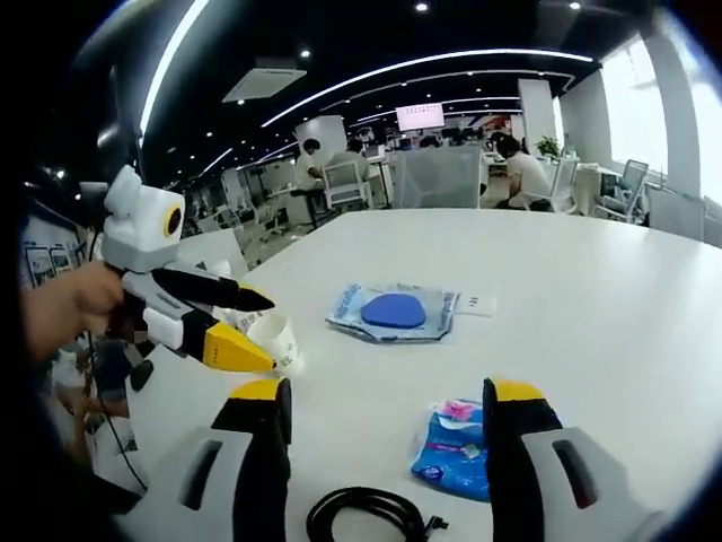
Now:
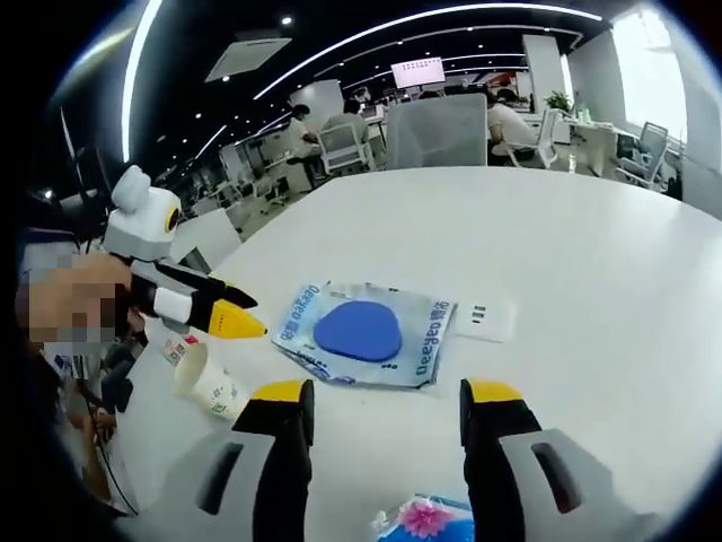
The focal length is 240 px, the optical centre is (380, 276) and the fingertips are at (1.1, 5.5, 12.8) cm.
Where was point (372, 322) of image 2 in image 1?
[404, 305]
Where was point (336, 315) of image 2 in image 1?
[377, 302]
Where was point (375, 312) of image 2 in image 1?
[405, 299]
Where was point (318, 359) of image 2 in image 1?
[366, 328]
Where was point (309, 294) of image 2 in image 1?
[354, 289]
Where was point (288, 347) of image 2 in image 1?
[341, 322]
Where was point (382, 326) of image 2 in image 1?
[411, 307]
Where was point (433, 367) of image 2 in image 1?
[449, 325]
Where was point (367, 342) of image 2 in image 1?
[401, 316]
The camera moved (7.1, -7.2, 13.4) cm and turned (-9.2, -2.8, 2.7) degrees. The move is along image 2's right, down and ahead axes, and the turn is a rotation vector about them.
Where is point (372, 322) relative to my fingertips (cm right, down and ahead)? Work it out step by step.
In image 1: (404, 305)
Lens distortion: small
Corrected for the turn = (404, 305) rotated by (9.2, 2.8, -2.7) degrees = (416, 265)
Parallax in y = 265 - 322 = -57 px
Pixels from centre = 265 - 276 = -11 px
Depth = (focal length * move down - pixels from centre * move ahead) / parallax = (240 * (-7.2) - (-11) * 13.4) / (-57) = (-1728 - (-147.4)) / (-57) = -1580.6 / (-57) = 27.7 cm
Right of the camera = (x - centre x) * depth / focal length = (372 - 380) * 27.7 / 240 = -0.9 cm
Down from the camera = (y - centre y) * depth / focal length = (322 - 276) * 27.7 / 240 = 5.3 cm
From the fingertips = (right, down, depth) - fingertips = (-0.9, 5.3, 27.7) - (1.1, 5.5, 12.8) = (-2.0, -0.2, 14.9) cm
Between the fingers? no
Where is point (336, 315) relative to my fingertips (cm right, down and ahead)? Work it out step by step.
In image 1: (377, 302)
Lens distortion: small
Corrected for the turn = (377, 302) rotated by (9.2, 2.8, -2.7) degrees = (389, 263)
Parallax in x = 389 - 336 = 53 px
Pixels from centre = 389 - 380 = 9 px
Depth = (focal length * move right - pixels from centre * move ahead) / parallax = (240 * 7.1 - 9 * 13.4) / 53 = (1704 - 120.6) / 53 = 1583.4 / 53 = 29.9 cm
Right of the camera: about -5.5 cm
Down from the camera: about 5.0 cm
From the fingertips = (right, down, depth) - fingertips = (-5.5, 5.0, 29.9) - (1.1, 5.5, 12.8) = (-6.6, -0.5, 17.1) cm
Between the fingers? no
